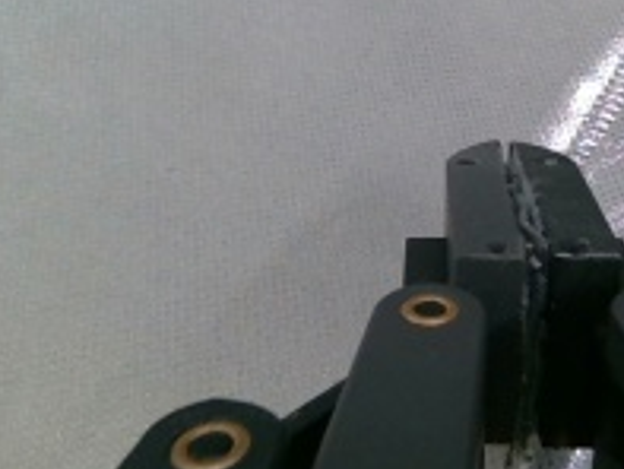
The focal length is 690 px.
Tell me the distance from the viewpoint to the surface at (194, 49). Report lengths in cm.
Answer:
13.7 centimeters
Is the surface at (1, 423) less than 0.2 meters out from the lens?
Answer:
Yes
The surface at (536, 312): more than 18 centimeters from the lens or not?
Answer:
No
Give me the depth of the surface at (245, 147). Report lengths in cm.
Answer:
13.0 centimeters
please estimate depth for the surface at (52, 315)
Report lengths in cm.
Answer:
12.2 centimeters
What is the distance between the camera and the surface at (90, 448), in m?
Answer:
0.107 meters
